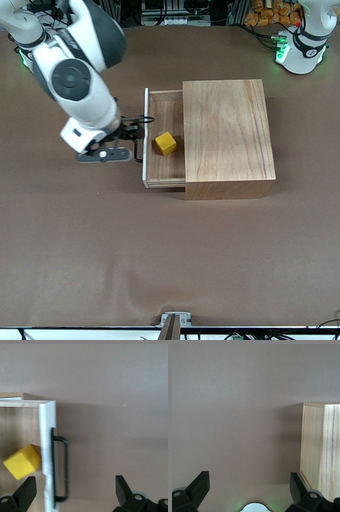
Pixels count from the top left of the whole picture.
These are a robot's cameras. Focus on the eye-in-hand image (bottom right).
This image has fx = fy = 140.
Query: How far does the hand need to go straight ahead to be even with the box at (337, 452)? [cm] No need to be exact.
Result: 28
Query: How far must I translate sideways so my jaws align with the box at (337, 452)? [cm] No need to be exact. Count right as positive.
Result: +27
